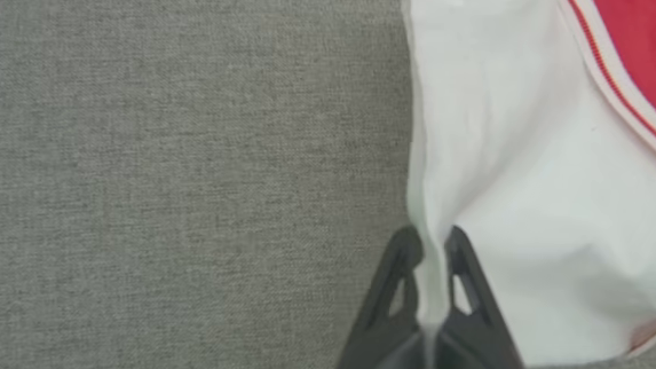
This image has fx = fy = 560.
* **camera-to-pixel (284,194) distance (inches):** 7.4
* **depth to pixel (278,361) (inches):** 6.9
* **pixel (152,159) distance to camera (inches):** 7.4
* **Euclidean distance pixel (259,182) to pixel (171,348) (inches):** 2.3
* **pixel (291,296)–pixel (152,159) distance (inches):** 2.5
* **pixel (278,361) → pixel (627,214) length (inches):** 4.4
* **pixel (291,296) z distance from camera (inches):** 7.1
